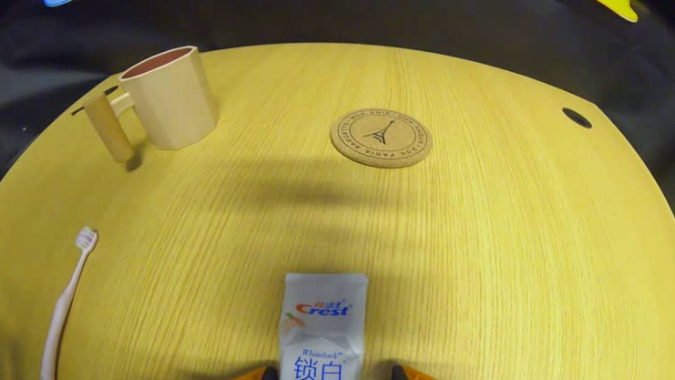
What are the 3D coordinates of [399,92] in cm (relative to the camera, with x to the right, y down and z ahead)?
(7.3, -13.5, 33.0)

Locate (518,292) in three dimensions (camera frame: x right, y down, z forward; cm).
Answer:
(11.8, 6.8, 15.1)

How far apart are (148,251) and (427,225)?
19.7 cm

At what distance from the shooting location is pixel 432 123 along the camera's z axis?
0.925ft

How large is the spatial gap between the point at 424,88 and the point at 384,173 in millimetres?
192

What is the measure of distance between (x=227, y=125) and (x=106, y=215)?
0.153 meters

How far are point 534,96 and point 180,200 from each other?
505 mm

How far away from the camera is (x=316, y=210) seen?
0.649ft

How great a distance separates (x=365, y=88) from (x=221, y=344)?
32.4 cm

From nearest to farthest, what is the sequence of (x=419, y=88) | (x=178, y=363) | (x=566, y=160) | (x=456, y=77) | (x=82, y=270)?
(x=178, y=363) < (x=82, y=270) < (x=566, y=160) < (x=419, y=88) < (x=456, y=77)

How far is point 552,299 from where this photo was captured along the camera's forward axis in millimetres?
147

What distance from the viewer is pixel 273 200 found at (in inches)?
8.02

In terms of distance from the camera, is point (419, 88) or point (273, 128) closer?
point (273, 128)

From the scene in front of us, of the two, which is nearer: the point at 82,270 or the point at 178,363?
the point at 178,363

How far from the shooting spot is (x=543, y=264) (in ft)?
0.547

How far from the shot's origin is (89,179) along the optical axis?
23.7cm

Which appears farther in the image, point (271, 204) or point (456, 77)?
point (456, 77)

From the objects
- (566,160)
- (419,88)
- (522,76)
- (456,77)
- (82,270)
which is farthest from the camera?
(522,76)

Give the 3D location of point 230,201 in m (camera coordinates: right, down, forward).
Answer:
(-0.077, 0.008, 0.204)

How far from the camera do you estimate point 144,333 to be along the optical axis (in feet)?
0.426

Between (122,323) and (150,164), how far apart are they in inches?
6.72

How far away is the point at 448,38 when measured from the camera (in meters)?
0.415

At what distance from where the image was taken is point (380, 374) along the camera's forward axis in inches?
4.71
